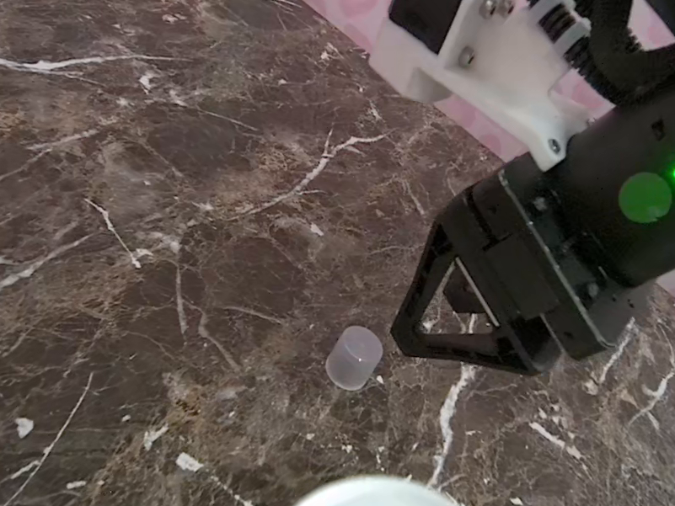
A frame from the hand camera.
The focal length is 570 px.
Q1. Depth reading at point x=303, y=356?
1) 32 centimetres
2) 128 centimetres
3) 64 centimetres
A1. 1)

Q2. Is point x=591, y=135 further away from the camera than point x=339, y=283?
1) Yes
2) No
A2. 2)

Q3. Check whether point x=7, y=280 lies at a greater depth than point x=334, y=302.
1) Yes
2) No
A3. 2)

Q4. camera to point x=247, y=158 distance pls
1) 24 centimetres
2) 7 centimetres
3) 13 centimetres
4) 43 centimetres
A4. 4)

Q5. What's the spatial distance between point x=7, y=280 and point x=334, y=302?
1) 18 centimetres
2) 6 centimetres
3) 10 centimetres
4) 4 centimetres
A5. 1)

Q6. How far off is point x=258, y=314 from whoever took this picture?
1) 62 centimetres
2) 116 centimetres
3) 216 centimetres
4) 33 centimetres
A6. 4)

